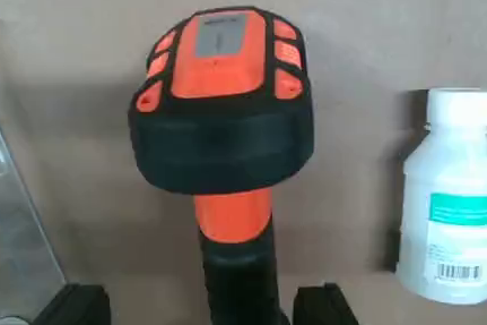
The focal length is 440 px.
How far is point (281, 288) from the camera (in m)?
0.257
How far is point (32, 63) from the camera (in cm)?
23.6
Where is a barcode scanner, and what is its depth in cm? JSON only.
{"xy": [220, 112], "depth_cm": 14.4}
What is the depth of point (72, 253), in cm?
26.1
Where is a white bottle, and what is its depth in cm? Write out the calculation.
Pixel: (457, 174)
Opposite edges: (447, 303), (463, 88)
Size in pixels = sqrt((463 - 447)^2 + (303 - 88)^2) = 216 px
Real size ≈ 9.9 cm
Depth = focal length * real size / size in pixels = 440 * 9.9 / 216 = 20.2 cm
